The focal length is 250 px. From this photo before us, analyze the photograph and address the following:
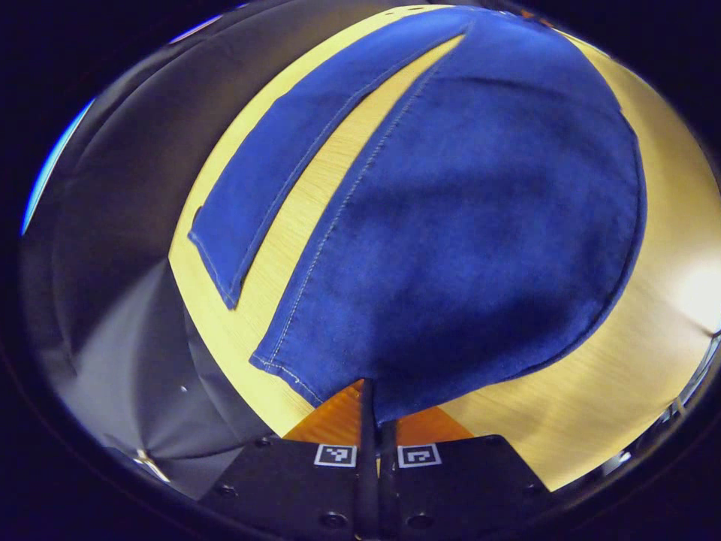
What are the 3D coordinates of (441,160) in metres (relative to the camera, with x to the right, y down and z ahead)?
(0.050, -0.079, 0.130)

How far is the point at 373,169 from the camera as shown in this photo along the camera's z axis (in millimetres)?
156

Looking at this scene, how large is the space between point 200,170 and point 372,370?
1.501 ft

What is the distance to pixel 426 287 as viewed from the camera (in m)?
0.128

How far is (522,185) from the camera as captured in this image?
0.103 meters

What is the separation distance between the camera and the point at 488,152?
0.113m

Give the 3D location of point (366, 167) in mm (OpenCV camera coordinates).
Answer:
(4, -84, 159)

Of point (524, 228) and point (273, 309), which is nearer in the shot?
point (524, 228)

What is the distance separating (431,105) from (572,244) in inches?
5.78

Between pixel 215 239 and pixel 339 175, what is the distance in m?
0.185

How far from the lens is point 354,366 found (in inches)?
5.63

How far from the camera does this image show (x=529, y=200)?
0.100 m

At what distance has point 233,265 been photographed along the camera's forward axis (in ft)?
0.748

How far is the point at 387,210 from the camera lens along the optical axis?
0.484ft

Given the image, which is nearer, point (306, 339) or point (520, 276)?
point (520, 276)

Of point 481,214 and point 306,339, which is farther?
point 306,339

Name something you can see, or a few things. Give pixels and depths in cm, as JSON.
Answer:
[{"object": "cuff", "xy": [212, 260], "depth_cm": 25.2}, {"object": "jeans", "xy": [469, 225], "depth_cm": 11.9}]

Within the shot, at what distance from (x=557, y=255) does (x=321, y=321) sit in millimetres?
153
